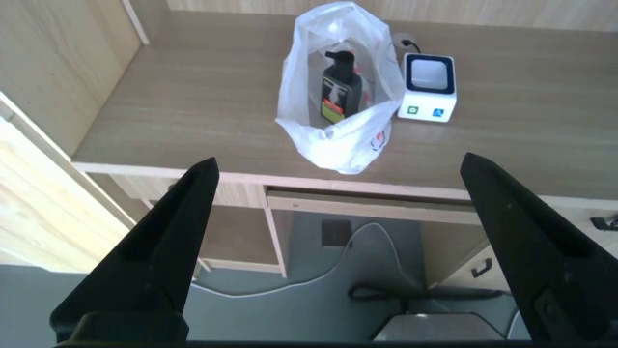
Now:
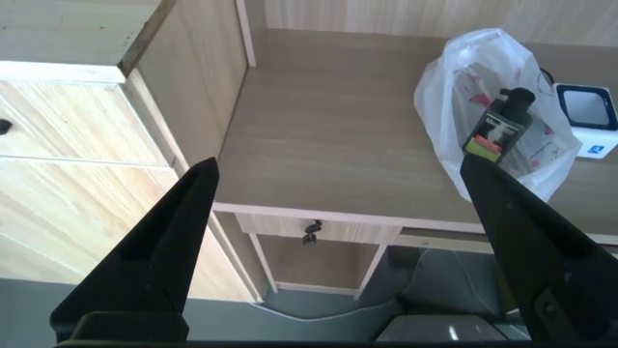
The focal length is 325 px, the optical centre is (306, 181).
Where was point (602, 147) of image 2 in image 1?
[442, 110]
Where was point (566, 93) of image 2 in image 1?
[414, 61]
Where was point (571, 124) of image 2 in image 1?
[410, 88]
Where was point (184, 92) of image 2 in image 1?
[20, 52]
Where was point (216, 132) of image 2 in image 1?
[86, 99]
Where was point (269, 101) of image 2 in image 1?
[154, 74]
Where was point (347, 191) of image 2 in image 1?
[203, 151]
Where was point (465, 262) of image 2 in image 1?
[395, 240]
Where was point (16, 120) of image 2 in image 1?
out of view
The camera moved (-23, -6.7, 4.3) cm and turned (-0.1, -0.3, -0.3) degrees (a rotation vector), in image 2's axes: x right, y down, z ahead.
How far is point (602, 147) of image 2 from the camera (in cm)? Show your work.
Match in image 1: (442, 110)
Lens distortion: small
Without the rotation = (442, 110) rotated by (0.1, 0.3, 0.3) degrees = (444, 110)
Shift in x = 444 − 602 = -158 px
Pixels from centre = 444 − 306 = 138 px
Depth = (focal length × move right − pixels from centre × move ahead) / shift = (325 × (-23) − 138 × 4.3) / (-158) = (-7475 − 593.4) / (-158) = -8068.4 / (-158) = 51.1 cm
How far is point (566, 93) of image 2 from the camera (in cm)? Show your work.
Match in image 1: (414, 61)
Lens distortion: small
Without the rotation = (414, 61) rotated by (0.1, 0.3, 0.3) degrees = (417, 61)
Shift in x = 417 − 566 = -149 px
Pixels from centre = 417 − 306 = 111 px
Depth = (focal length × move right − pixels from centre × move ahead) / shift = (325 × (-23) − 111 × 4.3) / (-149) = (-7475 − 477.3) / (-149) = -7952.3 / (-149) = 53.4 cm
